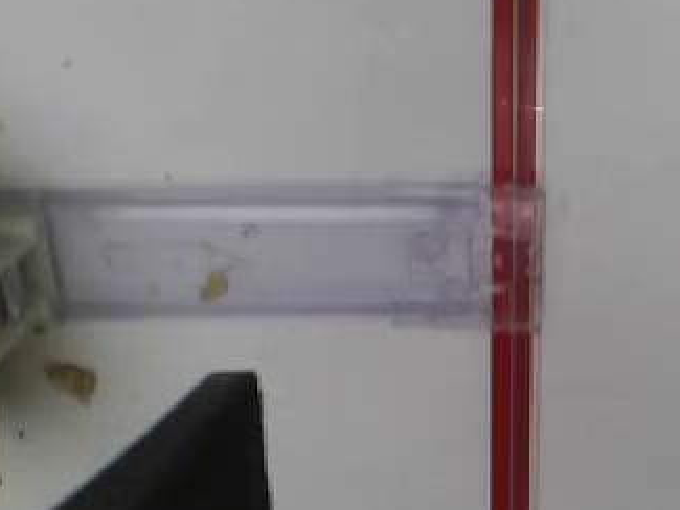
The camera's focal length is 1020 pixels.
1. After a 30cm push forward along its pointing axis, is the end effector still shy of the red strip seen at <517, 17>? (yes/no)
No
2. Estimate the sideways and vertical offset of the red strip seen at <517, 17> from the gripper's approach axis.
0.8cm to the right, 2.4cm up
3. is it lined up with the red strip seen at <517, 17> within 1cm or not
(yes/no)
No
